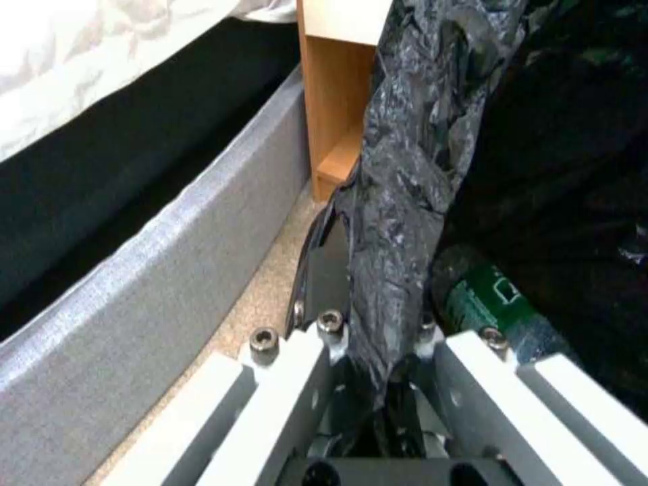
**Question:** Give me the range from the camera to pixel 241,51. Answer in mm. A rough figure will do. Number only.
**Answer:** 550

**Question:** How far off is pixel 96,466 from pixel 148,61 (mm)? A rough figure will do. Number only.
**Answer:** 411

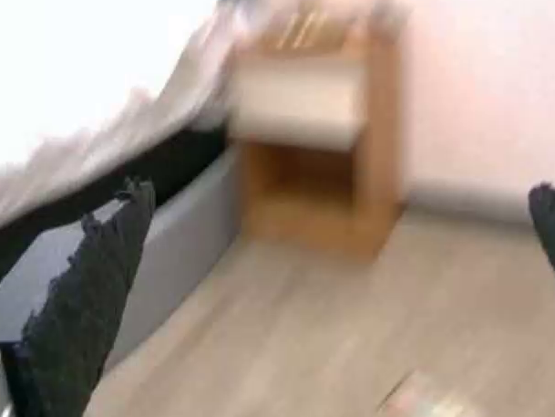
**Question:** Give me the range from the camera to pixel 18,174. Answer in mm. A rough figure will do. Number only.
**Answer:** 785

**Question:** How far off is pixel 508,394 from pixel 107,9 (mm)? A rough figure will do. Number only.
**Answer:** 984

